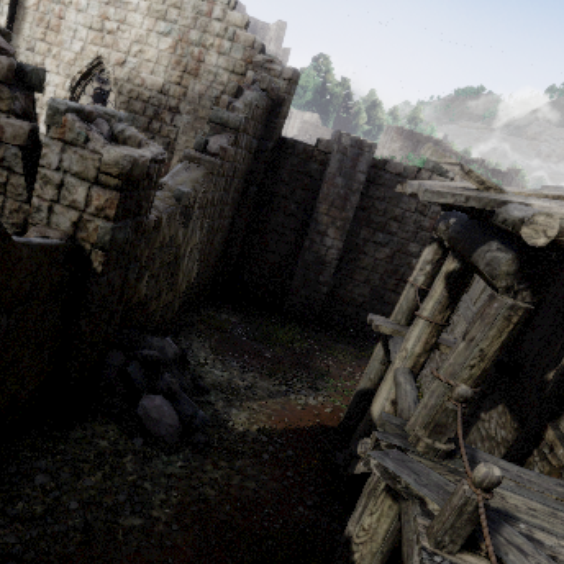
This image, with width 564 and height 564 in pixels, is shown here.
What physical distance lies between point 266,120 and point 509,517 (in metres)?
13.6

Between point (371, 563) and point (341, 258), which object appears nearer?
point (371, 563)

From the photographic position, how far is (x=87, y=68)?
17.2 meters

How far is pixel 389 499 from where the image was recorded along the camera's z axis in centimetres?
576

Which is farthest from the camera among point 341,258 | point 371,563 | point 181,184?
point 341,258

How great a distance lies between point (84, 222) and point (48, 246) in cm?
100

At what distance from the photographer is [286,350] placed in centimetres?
1502

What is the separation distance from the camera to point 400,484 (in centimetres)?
487

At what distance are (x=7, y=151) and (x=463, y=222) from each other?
695 centimetres

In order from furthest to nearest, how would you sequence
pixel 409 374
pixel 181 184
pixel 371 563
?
pixel 181 184, pixel 409 374, pixel 371 563

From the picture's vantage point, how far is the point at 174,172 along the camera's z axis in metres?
12.1

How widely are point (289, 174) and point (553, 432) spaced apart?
40.6 feet

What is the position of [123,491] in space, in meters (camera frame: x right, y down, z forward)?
(-2.26, 2.95, 7.12)

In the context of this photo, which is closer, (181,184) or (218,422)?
(218,422)

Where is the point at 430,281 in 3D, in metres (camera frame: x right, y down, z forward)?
(2.69, 0.00, 10.00)

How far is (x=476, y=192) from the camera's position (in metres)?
6.13

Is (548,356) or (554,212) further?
(548,356)

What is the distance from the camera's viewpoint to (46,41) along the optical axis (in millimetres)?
17241

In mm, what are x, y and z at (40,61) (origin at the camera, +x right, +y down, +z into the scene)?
(-8247, -7440, 17394)

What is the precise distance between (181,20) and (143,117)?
10.3ft

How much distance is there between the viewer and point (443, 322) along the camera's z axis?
7.84 m

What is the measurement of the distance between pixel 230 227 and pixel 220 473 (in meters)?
9.80

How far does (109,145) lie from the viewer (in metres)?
7.43
